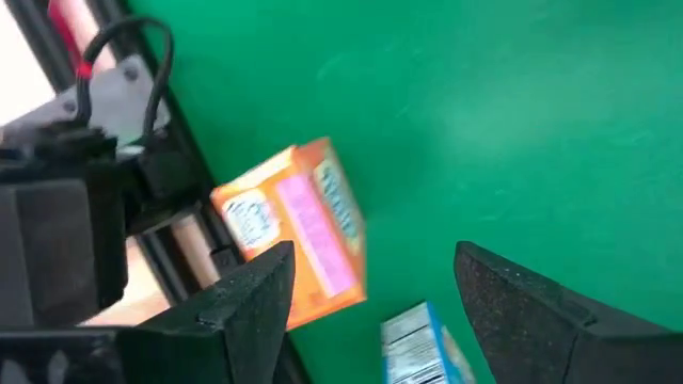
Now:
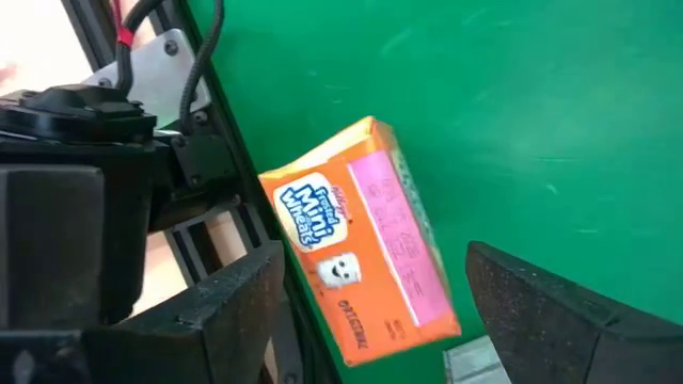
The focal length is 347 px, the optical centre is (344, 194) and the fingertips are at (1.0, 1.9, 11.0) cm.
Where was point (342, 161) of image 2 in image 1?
[271, 183]
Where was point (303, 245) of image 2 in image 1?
[247, 243]
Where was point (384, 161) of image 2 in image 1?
[303, 181]
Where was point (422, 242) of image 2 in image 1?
[334, 236]
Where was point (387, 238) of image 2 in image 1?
[307, 235]
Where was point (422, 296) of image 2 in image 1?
[334, 274]
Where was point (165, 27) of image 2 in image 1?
[124, 53]
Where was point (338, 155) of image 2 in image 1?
[268, 178]
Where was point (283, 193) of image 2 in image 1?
[230, 205]
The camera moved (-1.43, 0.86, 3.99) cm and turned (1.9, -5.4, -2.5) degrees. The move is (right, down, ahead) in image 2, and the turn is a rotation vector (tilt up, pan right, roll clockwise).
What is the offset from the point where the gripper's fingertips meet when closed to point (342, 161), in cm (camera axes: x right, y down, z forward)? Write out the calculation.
Same point in image 1: (271, 183)
Lens distortion: small
Corrected for the turn = (271, 183) rotated by (-1.9, 5.4, 2.5) degrees = (305, 192)
Shift in x = 305 - 342 = -37 px
Pixels from centre = 305 - 344 = -39 px
Depth = (focal length · move right - pixels from centre · move ahead) / shift = (347 · (-1.43) - (-39) · 3.99) / (-37) = (-496.21 - (-155.61)) / (-37) = -340.6 / (-37) = 9.2 cm
Right of the camera = (x - centre x) · depth / focal length = (342 - 344) · 9.2 / 347 = -0.1 cm
Down from the camera = (y - centre y) · depth / focal length = (161 - 194) · 9.2 / 347 = -0.9 cm
Offset = (right, down, depth) - fingertips = (-0.1, -0.9, 9.2) - (1.0, 1.9, 11.0) = (-1.1, -2.8, -1.8) cm
Between the fingers? no
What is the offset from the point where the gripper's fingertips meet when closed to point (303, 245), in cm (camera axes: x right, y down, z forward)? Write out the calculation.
Same point in image 1: (247, 243)
Lens distortion: small
Corrected for the turn = (247, 243) rotated by (-1.9, 5.4, 2.5) degrees = (279, 250)
Shift in x = 279 - 303 = -24 px
Pixels from centre = 279 - 344 = -65 px
Depth = (focal length · move right - pixels from centre · move ahead) / shift = (347 · (-1.43) - (-65) · 3.99) / (-24) = (-496.21 - (-259.35)) / (-24) = -236.86 / (-24) = 9.9 cm
Right of the camera = (x - centre x) · depth / focal length = (303 - 344) · 9.9 / 347 = -1.2 cm
Down from the camera = (y - centre y) · depth / focal length = (245 - 194) · 9.9 / 347 = 1.5 cm
Offset = (right, down, depth) - fingertips = (-1.2, 1.5, 9.9) - (1.0, 1.9, 11.0) = (-2.2, -0.4, -1.1) cm
Between the fingers? maybe
